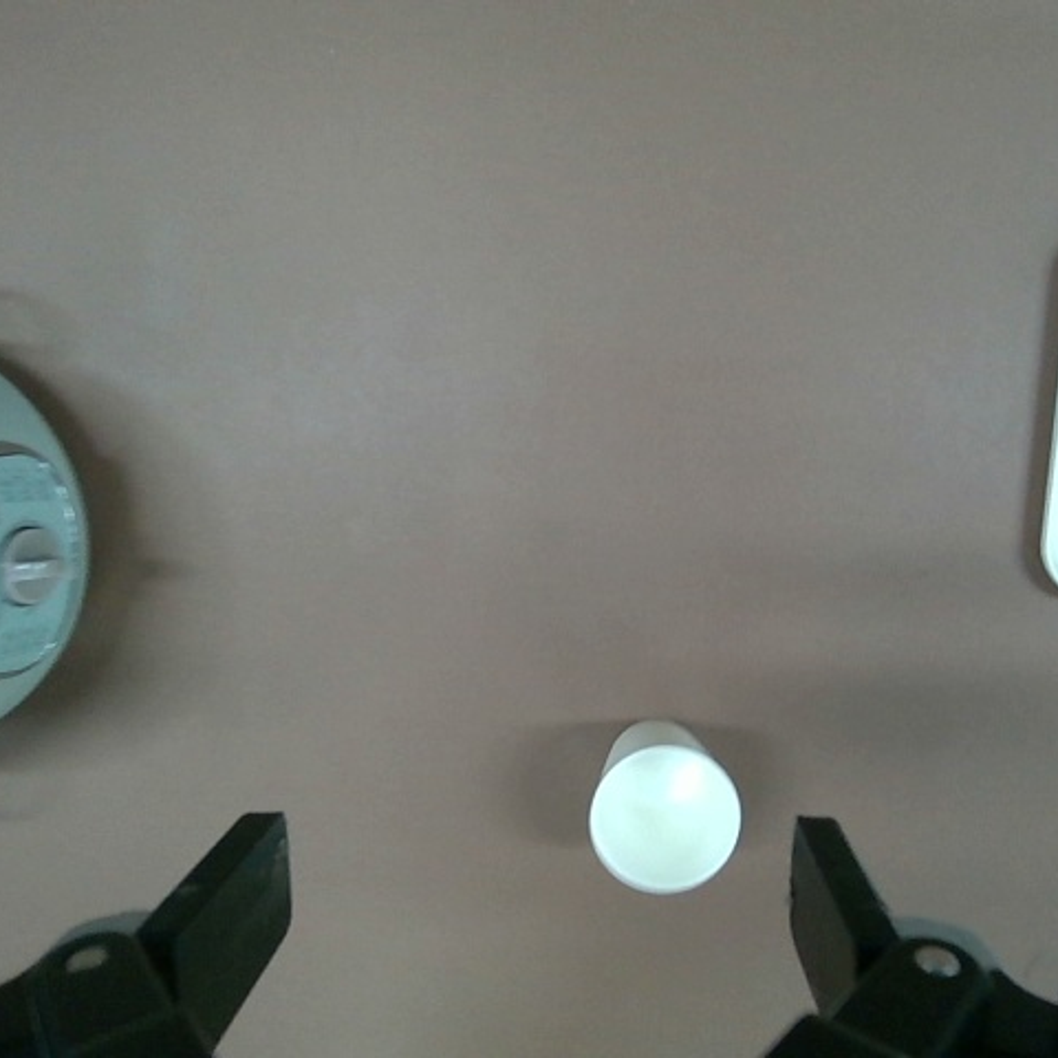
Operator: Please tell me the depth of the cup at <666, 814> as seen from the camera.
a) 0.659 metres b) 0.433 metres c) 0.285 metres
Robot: b
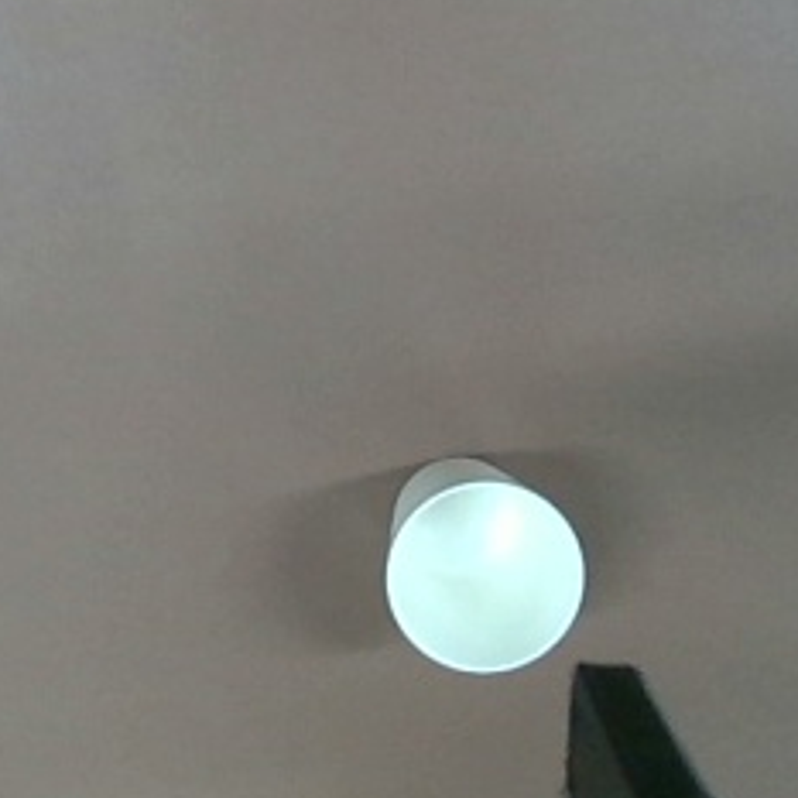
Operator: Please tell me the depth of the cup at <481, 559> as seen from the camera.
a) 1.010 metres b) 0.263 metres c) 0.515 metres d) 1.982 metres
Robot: c
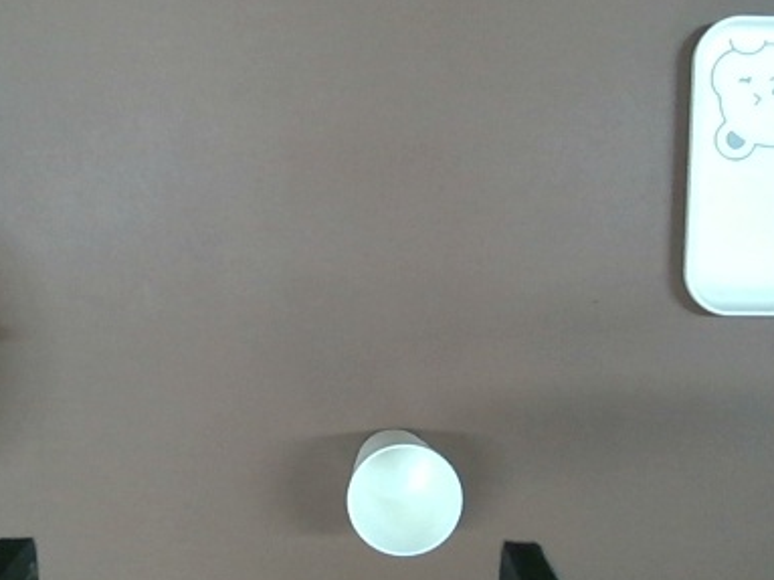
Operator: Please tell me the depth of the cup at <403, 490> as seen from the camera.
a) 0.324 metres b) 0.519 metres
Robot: b
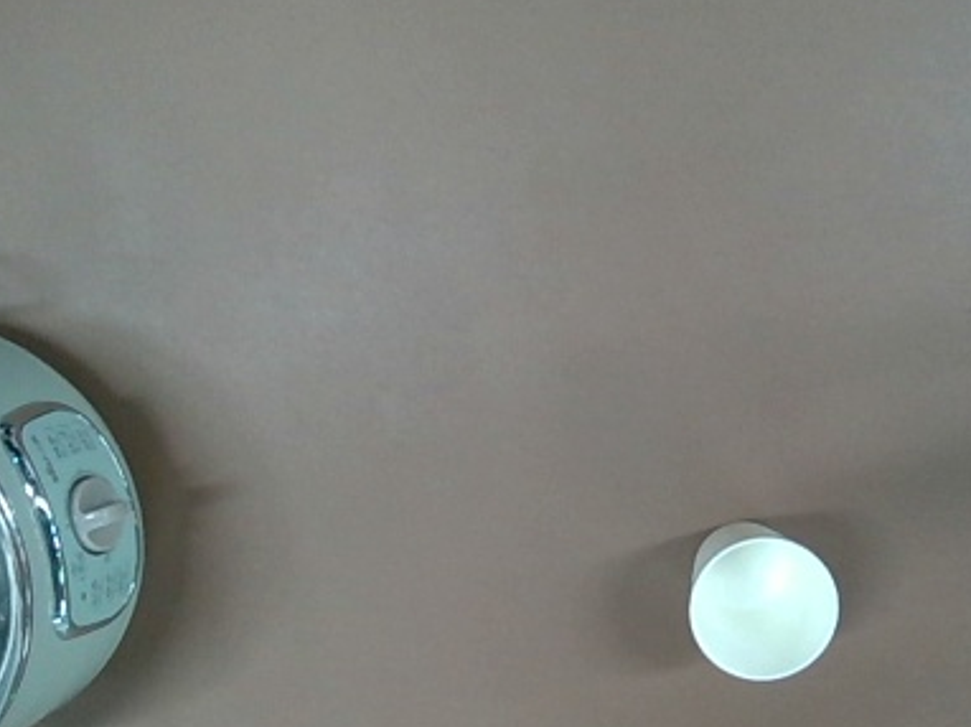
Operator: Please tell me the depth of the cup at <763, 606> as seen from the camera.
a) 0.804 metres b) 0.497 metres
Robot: b
